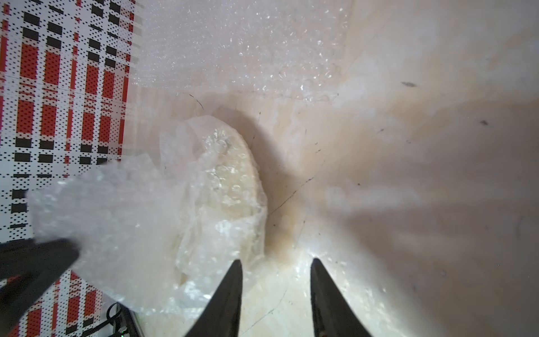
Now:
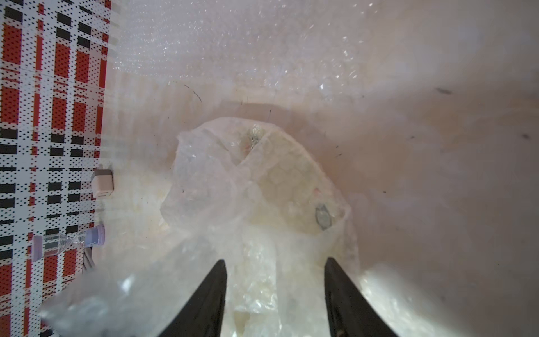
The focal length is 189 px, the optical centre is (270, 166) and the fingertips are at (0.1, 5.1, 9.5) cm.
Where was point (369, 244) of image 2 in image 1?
[345, 234]
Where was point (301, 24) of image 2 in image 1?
[283, 32]
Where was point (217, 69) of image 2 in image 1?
[215, 78]
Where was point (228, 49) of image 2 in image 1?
[223, 59]
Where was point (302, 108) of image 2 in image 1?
[286, 108]
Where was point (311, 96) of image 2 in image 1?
[294, 97]
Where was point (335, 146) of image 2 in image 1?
[314, 142]
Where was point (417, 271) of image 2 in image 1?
[390, 261]
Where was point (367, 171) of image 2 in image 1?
[343, 164]
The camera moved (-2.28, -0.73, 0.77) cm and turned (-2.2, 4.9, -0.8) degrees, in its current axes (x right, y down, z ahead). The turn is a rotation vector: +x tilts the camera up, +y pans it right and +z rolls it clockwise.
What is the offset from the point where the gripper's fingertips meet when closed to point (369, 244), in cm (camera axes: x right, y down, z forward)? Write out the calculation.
Same point in image 1: (345, 234)
Lens distortion: small
Without the rotation = (345, 234) rotated by (2.2, -4.9, 0.8) degrees = (325, 225)
Disparity in x = 325 - 369 = -44 px
Pixels from centre = 325 - 270 = 55 px
Depth = (focal length × move right - pixels from centre × move ahead) / disparity = (189 × (-2.28) - 55 × 0.77) / (-44) = (-430.92 - 42.35) / (-44) = -473.27 / (-44) = 10.8 cm
Right of the camera ≈ 5.7 cm
Down from the camera ≈ 4.2 cm
Offset = (right, down, depth) - fingertips = (5.7, 4.2, 10.8) - (0.1, 5.1, 9.5) = (5.6, -0.9, 1.3) cm
If I closed now, would that point be between the fingertips? no
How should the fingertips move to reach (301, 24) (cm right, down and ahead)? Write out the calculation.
Same point in image 1: (283, 32)
Lens distortion: small
Without the rotation = (283, 32) rotated by (2.2, -4.9, 0.8) degrees = (269, 21)
Disparity in x = 269 - 301 = -32 px
Pixels from centre = 269 - 270 = -1 px
Depth = (focal length × move right - pixels from centre × move ahead) / disparity = (189 × (-2.28) - (-1) × 0.77) / (-32) = (-430.92 - (-0.77)) / (-32) = -430.15 / (-32) = 13.4 cm
Right of the camera ≈ 2.2 cm
Down from the camera ≈ -9.4 cm
Offset = (right, down, depth) - fingertips = (2.2, -9.4, 13.4) - (0.1, 5.1, 9.5) = (2.1, -14.5, 3.9) cm
If I closed now, would that point be between the fingertips? no
